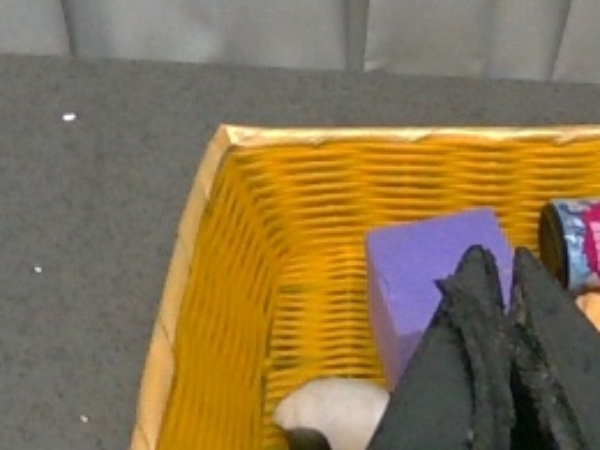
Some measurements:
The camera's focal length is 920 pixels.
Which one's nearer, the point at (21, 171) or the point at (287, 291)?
the point at (287, 291)

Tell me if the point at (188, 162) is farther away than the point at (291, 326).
yes

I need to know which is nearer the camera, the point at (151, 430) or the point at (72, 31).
the point at (151, 430)

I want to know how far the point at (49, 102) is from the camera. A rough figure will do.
58 cm

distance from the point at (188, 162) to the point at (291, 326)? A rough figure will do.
14 cm

